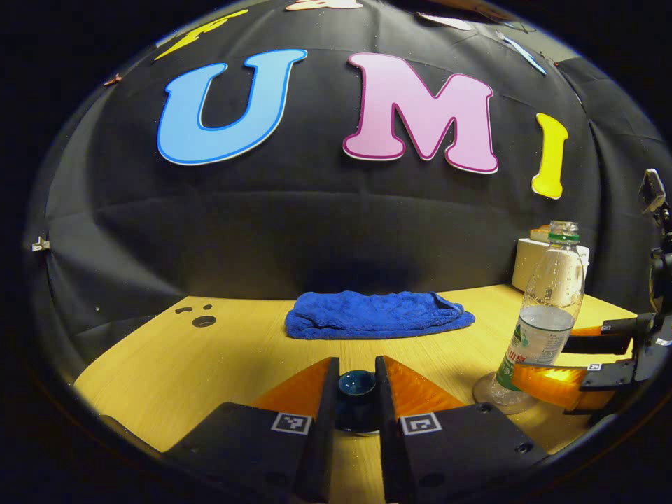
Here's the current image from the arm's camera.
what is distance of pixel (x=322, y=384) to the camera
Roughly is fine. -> Approximately 10 cm.
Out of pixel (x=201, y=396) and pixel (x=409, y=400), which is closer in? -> Pixel (x=409, y=400).
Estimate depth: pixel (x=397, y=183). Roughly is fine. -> Approximately 40 cm.
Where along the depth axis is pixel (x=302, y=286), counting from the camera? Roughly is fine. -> Approximately 51 cm.
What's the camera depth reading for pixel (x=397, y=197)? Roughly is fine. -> Approximately 42 cm.
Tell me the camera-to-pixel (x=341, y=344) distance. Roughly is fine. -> Approximately 35 cm.
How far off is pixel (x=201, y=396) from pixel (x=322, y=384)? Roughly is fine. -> Approximately 23 cm.
